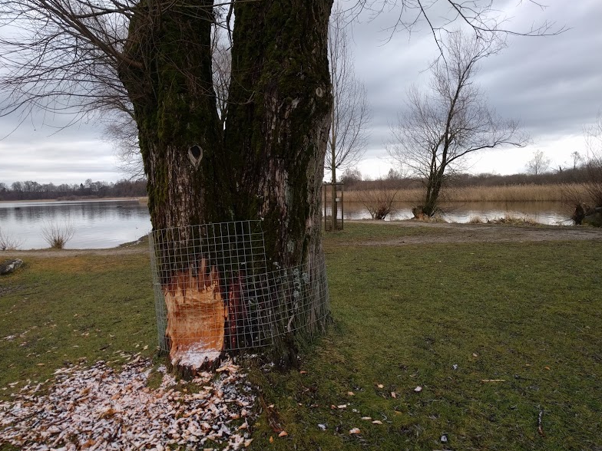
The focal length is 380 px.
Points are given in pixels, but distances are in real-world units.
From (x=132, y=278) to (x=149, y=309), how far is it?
9.53 ft

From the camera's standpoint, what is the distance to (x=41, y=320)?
196 inches

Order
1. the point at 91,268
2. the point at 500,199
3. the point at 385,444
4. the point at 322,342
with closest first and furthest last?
the point at 385,444
the point at 322,342
the point at 91,268
the point at 500,199

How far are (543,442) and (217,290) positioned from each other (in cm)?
220

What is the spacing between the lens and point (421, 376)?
2797 mm

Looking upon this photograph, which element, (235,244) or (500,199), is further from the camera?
(500,199)

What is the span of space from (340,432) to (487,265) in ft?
18.7

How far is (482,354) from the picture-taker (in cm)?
317

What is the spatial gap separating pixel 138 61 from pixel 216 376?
230 centimetres

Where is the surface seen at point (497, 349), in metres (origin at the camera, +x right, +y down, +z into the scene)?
(1.72, 1.08, 3.28)

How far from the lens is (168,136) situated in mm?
2600

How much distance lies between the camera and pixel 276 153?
2.73 m

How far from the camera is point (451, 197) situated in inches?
949

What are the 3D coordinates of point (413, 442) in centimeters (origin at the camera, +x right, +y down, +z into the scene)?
(64, 123, 212)

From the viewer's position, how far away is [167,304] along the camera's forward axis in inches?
111

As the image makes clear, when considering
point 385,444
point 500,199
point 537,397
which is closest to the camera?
point 385,444

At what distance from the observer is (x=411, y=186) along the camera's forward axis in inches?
961

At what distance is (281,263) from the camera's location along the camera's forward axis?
2851 millimetres

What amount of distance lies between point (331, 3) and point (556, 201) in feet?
88.8

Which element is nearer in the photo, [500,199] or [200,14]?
[200,14]

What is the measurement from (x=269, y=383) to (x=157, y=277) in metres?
1.21

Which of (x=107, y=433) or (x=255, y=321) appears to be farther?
(x=255, y=321)

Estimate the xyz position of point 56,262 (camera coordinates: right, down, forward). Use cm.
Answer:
(-682, 104, 1056)
